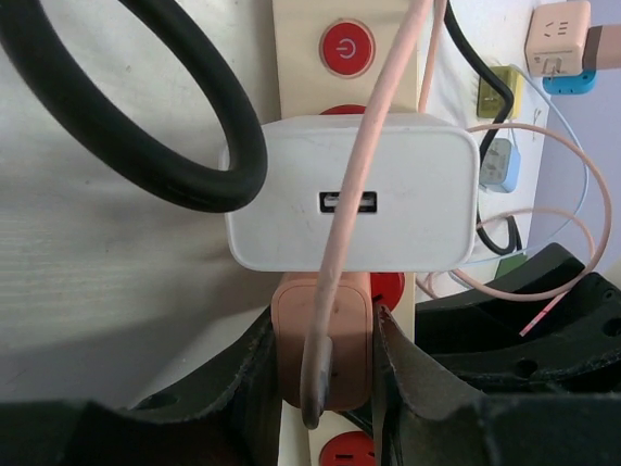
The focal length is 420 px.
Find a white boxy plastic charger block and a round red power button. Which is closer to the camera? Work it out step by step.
White boxy plastic charger block: pixel (416, 219), depth ≈ 10.1 cm
Round red power button: pixel (345, 41), depth ≈ 13.1 cm
Comparison: 10.1 < 13.1
Closer to the camera: white boxy plastic charger block
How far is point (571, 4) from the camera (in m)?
0.447
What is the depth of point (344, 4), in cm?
12.9
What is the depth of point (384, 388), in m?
0.078
